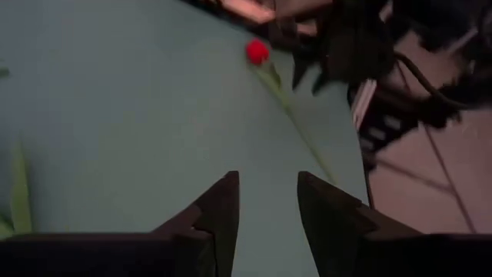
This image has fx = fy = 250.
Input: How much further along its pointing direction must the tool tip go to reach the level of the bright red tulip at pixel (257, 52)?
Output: 36.4 cm
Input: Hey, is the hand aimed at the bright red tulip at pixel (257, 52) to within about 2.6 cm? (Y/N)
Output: N
